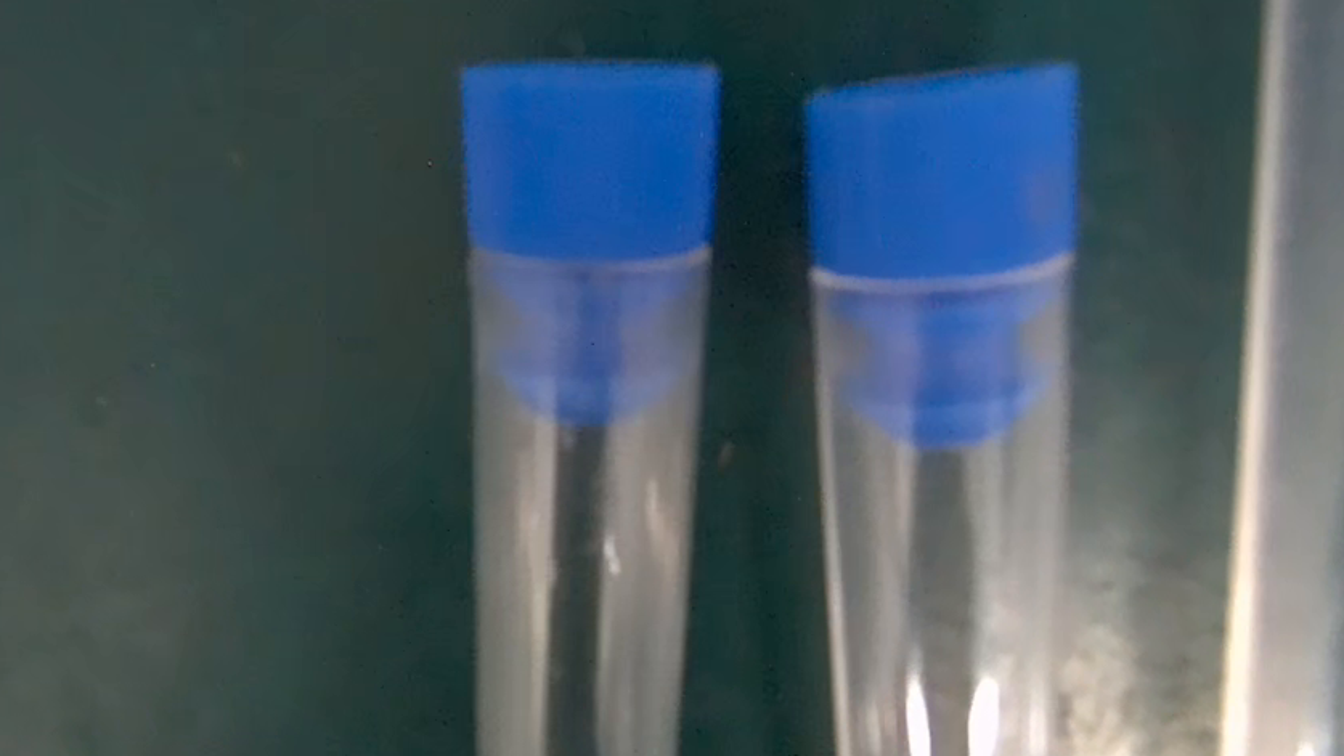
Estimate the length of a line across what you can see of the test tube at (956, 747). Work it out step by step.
Real size ≈ 1.6 cm
Edge pixels: (837, 747), (1052, 747)
Size in pixels = 1052 - 837 = 215 px
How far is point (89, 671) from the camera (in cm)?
8.7
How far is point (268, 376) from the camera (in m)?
0.08
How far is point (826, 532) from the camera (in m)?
0.08
